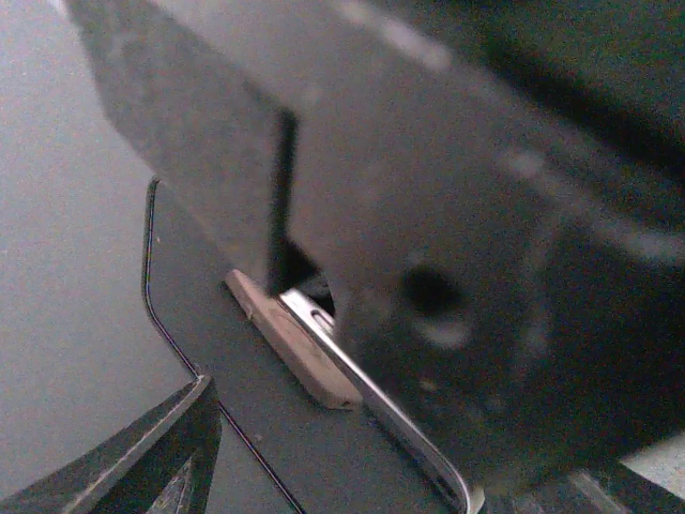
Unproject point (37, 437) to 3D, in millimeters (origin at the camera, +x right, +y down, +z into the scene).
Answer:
(-131, 76, 178)

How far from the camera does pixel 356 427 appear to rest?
159mm

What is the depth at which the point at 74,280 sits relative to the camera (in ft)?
0.690

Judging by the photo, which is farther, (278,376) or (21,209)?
(21,209)

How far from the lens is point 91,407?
180 mm

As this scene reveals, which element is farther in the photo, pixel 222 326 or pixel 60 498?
pixel 222 326

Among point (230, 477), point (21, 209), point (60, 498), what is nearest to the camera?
point (60, 498)

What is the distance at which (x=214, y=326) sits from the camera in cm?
18.6

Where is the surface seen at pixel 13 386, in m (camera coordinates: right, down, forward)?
(-0.152, 0.058, 0.191)

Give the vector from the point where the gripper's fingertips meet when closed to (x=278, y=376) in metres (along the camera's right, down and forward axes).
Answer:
(-0.027, 0.015, 0.076)

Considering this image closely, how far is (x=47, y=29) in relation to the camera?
1.035ft

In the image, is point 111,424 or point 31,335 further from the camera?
point 31,335

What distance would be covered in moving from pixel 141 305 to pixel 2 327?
7.5 cm

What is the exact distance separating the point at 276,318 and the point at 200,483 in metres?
0.080

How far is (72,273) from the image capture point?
0.212 meters

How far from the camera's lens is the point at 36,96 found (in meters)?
0.282

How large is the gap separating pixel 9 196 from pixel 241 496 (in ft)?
0.726

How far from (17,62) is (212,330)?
27.6cm

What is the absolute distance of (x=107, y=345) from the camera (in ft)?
0.628

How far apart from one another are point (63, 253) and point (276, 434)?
152mm

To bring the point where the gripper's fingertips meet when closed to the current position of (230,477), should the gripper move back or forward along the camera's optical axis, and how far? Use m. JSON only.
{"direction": "forward", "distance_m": 0.063}

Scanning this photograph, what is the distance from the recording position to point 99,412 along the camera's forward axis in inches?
7.02

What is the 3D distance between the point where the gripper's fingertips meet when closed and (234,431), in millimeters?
90

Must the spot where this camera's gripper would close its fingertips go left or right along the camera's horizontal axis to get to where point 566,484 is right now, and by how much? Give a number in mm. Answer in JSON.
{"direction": "right", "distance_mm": 30}

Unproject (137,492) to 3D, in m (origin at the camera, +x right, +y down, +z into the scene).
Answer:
(-0.031, 0.034, 0.061)

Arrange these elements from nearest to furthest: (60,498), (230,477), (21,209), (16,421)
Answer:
(60,498), (230,477), (16,421), (21,209)
